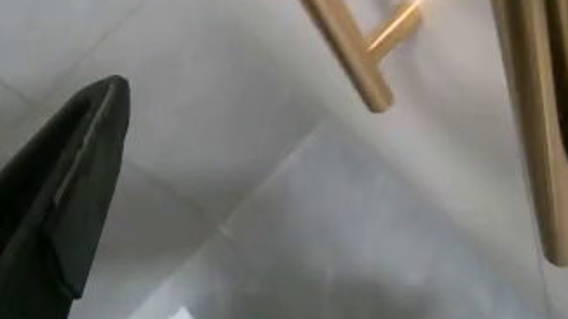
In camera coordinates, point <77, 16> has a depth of 57.1 centimetres.
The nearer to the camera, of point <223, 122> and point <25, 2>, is point <25, 2>.
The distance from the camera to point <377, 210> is 80.8 centimetres.
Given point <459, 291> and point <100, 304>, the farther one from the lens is point <100, 304>.
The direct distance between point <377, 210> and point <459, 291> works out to 15.6 centimetres.
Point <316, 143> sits 89.1 centimetres from the camera.
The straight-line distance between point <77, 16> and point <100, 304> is 48.4 centimetres.
